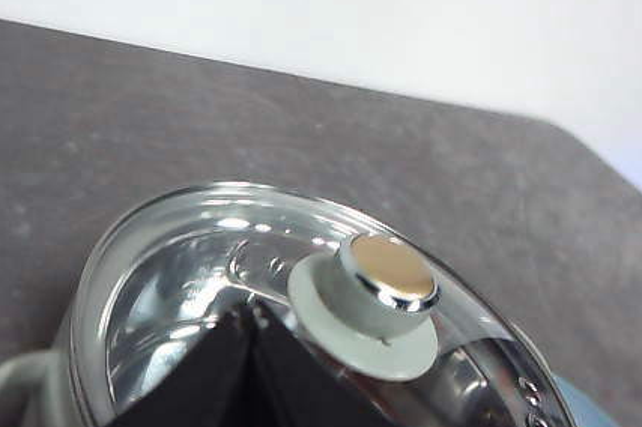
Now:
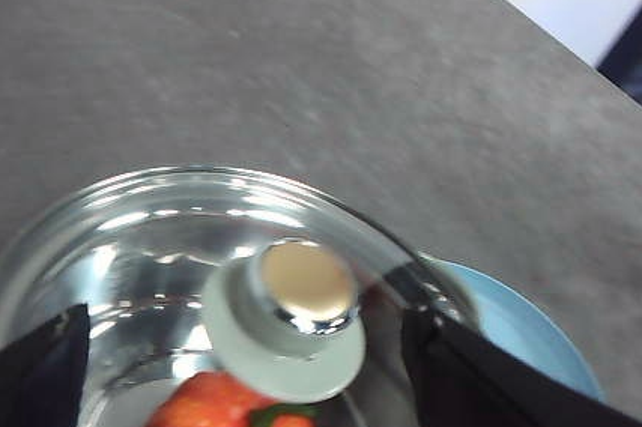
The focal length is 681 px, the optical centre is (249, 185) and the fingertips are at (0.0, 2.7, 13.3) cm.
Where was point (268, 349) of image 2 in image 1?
[350, 327]
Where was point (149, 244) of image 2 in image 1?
[239, 256]
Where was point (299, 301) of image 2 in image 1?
[384, 278]
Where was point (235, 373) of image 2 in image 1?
[320, 344]
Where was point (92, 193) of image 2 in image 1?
[199, 193]
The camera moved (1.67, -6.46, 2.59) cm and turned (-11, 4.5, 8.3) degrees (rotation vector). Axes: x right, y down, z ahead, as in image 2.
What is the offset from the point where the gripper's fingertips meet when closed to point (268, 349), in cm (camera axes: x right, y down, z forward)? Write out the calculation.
In image 1: (350, 327)
Lens distortion: small
With the camera's turn undone = (350, 327) rotated by (11, -4.5, -8.3) degrees = (304, 182)
Parallax in y = 182 − 349 = -167 px
Pixels from centre = 182 − 185 = -3 px
Depth = (focal length × move down − pixels from centre × move ahead) / parallax = (681 × (-6.46) − (-3) × 2.59) / (-167) = (-4399.26 − (-7.77)) / (-167) = -4391.49 / (-167) = 26.3 cm
Right of the camera = (x − centre x) × depth / focal length = (268 − 249) × 26.3 / 681 = 0.7 cm
Down from the camera = (y − centre y) × depth / focal length = (349 − 185) × 26.3 / 681 = 6.3 cm
Offset = (right, down, depth) − fingertips = (0.7, 6.3, 26.3) − (0.0, 2.7, 13.3) = (0.7, 3.6, 13.0) cm
Is that point where the fingertips would close? no
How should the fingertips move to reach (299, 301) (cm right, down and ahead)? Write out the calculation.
In image 1: (384, 278)
Lens distortion: small
With the camera's turn undone = (384, 278) rotated by (11, -4.5, -8.3) degrees = (331, 130)
Parallax in y = 130 − 301 = -171 px
Pixels from centre = 130 − 185 = -55 px
Depth = (focal length × move down − pixels from centre × move ahead) / parallax = (681 × (-6.46) − (-55) × 2.59) / (-171) = (-4399.26 − (-142.45)) / (-171) = -4256.81 / (-171) = 24.9 cm
Right of the camera = (x − centre x) × depth / focal length = (299 − 249) × 24.9 / 681 = 1.8 cm
Down from the camera = (y − centre y) × depth / focal length = (301 − 185) × 24.9 / 681 = 4.2 cm
Offset = (right, down, depth) − fingertips = (1.8, 4.2, 24.9) − (0.0, 2.7, 13.3) = (1.8, 1.5, 11.6) cm
Is that point where the fingertips would close? no
